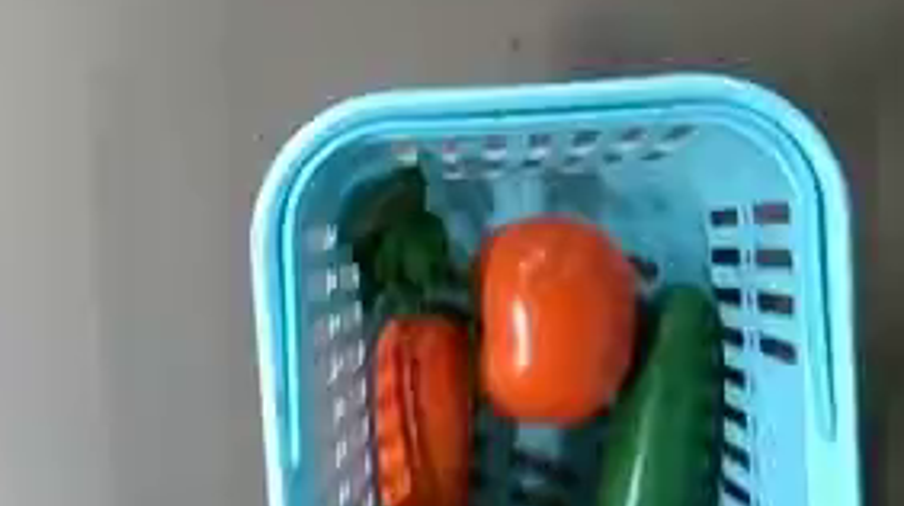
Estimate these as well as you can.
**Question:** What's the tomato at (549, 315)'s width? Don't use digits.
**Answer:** Sixty-five millimetres.

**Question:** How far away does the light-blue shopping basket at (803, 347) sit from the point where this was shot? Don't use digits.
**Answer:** Four hundred thirty-three millimetres.

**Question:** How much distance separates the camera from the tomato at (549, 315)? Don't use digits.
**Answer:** Four hundred eighty-five millimetres.

